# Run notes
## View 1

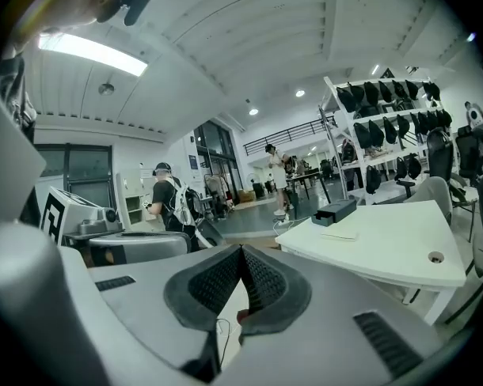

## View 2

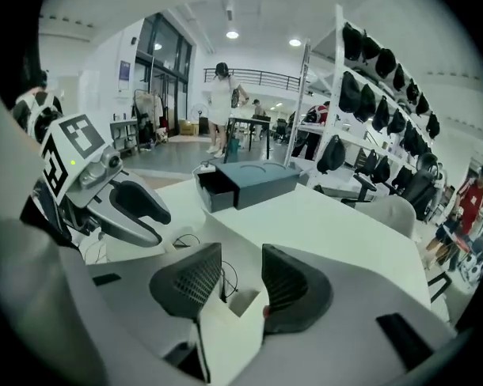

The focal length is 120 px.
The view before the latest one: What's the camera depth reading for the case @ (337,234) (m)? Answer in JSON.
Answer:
{"estimate_m": 0.48}
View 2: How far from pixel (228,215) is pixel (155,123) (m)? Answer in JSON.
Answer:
{"estimate_m": 3.73}
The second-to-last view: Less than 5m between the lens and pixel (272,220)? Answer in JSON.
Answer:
{"estimate": true}
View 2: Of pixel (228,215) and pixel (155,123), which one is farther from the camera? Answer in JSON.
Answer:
{"estimate": "pixel (155,123)"}
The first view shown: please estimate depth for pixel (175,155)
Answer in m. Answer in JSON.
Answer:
{"estimate_m": 2.88}
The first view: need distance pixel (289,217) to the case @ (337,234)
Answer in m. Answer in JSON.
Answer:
{"estimate_m": 1.80}
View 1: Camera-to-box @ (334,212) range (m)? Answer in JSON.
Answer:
{"estimate_m": 0.59}
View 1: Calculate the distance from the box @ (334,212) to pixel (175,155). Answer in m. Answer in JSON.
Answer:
{"estimate_m": 3.42}
